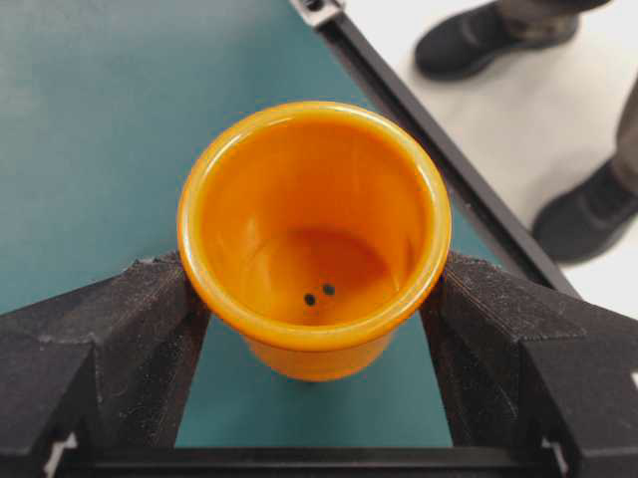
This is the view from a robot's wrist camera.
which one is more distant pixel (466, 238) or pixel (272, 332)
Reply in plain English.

It would be pixel (466, 238).

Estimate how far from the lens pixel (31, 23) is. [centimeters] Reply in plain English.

Looks like 23.8 centimeters.

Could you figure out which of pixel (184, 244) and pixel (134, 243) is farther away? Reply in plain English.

I'd go with pixel (134, 243).

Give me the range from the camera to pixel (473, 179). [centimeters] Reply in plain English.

Approximately 22.5 centimeters.

